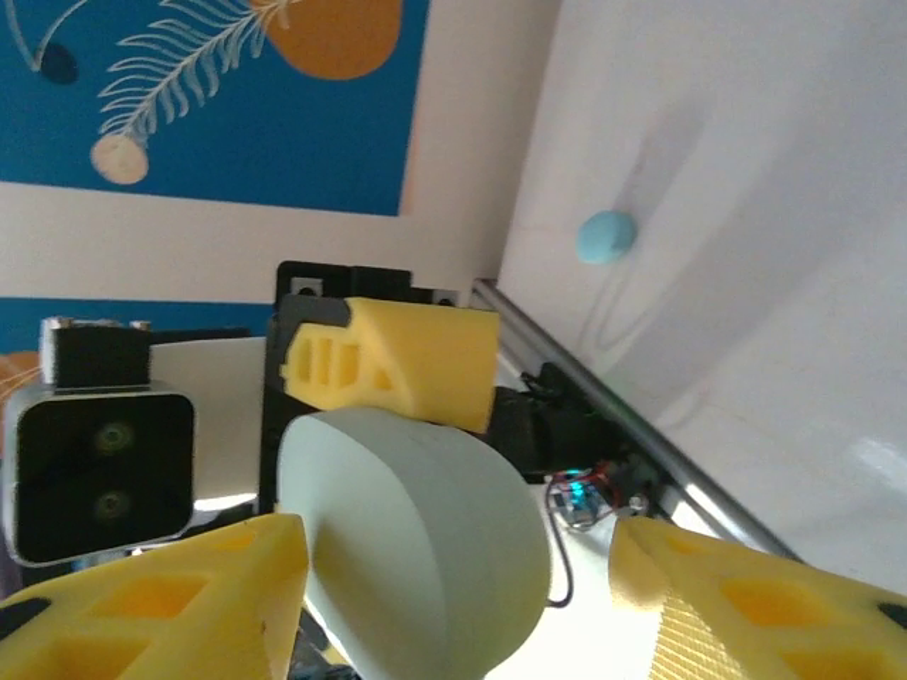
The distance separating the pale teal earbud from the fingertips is 437mm.
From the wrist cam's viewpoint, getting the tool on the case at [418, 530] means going up.
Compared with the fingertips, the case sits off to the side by 6mm to the left.
